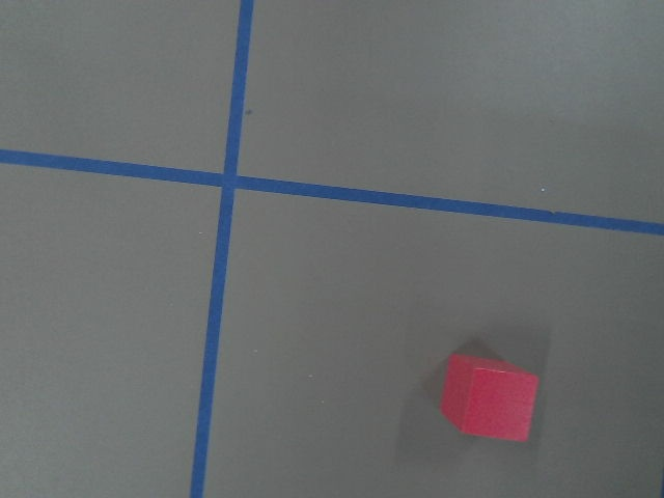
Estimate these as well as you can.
(1) How far is the surface at x=283, y=133 from the surface at x=6, y=59 (mm)? Answer in JSON.
Solution: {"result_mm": 213}
(2) Does the surface at x=283, y=133 lie beyond 900 mm of the camera? Answer in JSON.
Solution: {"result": false}
(3) From this vantage point, how far off is the surface at x=15, y=20 (mm)? Answer in JSON.
Solution: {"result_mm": 358}
